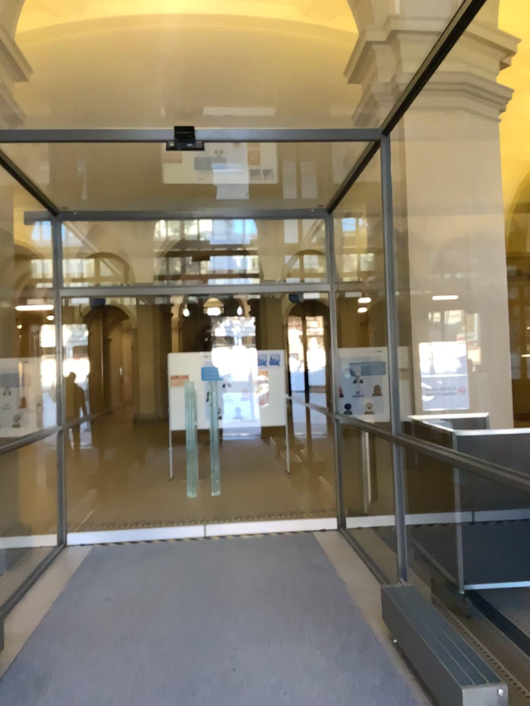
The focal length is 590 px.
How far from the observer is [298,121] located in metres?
3.98

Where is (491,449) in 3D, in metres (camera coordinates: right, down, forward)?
(1.58, 0.72, 4.11)

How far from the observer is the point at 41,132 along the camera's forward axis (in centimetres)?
391

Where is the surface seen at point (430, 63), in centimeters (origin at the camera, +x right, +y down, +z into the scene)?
(91, -154, 324)

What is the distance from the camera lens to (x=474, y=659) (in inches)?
103

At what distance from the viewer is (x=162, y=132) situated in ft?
13.1

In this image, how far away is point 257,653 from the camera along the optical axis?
3303 mm

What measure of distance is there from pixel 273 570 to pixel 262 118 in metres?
3.30

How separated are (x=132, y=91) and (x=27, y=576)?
3.61 metres

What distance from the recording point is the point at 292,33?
2.89m

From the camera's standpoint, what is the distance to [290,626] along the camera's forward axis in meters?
3.62

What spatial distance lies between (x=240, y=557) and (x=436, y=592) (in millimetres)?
1589

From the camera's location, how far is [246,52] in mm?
3047

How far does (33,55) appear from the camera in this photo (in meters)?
3.02

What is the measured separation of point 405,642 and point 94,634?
1.87m

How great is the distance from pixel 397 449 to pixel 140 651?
2.00 meters

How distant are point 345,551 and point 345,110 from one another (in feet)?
11.3

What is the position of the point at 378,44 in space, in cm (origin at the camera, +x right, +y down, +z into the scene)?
(59, -156, 306)
